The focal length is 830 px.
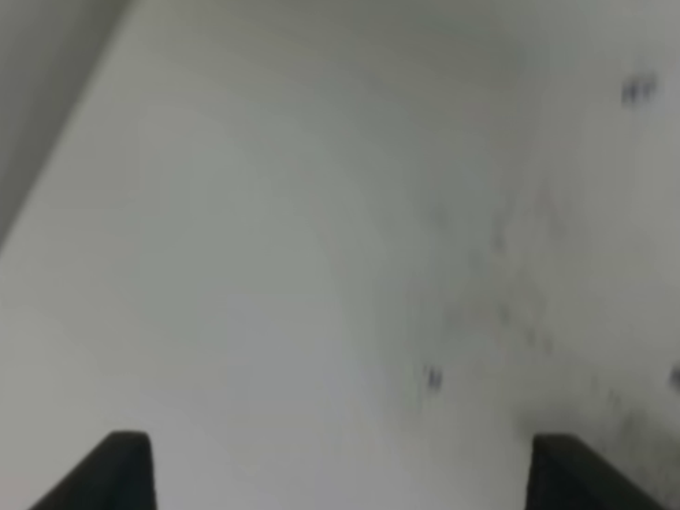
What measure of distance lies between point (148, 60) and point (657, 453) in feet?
0.85

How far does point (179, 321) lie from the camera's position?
382 millimetres

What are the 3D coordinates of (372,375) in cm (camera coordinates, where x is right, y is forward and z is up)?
(1.4, 34.6, -5.0)

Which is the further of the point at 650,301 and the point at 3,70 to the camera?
the point at 3,70

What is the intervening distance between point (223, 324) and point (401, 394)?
88 mm

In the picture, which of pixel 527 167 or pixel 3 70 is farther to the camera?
pixel 3 70

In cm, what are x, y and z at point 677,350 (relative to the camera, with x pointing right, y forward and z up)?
(11.5, 29.0, -3.3)

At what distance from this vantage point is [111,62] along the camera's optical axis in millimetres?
374

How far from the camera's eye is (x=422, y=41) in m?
0.32

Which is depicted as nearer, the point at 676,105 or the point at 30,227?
the point at 676,105

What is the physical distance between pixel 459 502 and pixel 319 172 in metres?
0.14

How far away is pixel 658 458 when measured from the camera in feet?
0.98

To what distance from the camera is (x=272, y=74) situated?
13.68 inches

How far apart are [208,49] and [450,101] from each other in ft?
0.36

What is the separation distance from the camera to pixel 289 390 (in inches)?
14.40

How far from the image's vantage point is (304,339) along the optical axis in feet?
1.18

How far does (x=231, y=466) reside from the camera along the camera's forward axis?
0.38 metres

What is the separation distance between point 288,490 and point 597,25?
229 mm

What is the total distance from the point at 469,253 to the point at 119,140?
170mm

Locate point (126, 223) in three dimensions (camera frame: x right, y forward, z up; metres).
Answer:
(-0.099, 0.384, 0.015)

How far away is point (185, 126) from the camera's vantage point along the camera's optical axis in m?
0.36
